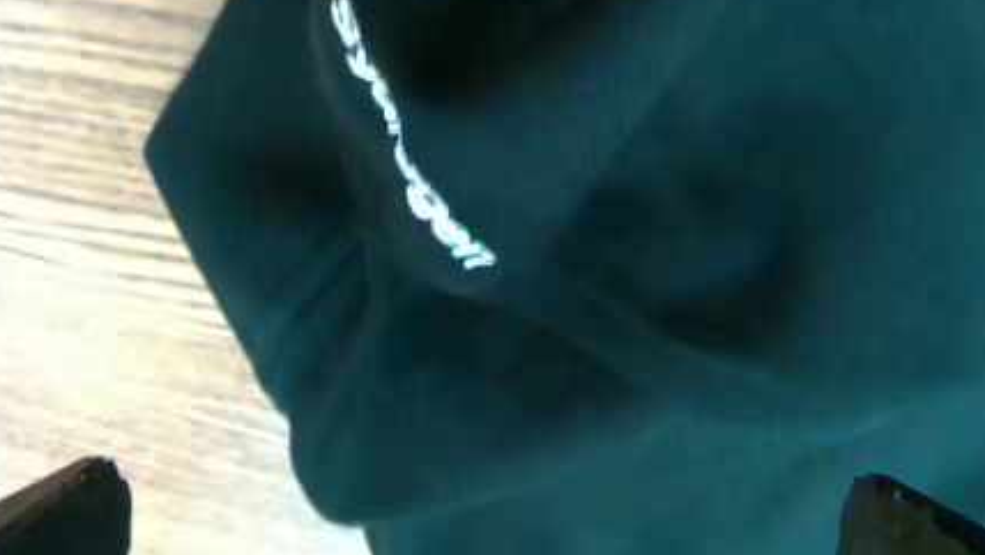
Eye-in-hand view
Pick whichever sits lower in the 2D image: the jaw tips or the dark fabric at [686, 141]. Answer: The jaw tips
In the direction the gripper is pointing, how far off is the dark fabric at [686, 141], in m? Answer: 0.097 m
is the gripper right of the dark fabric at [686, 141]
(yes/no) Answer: No
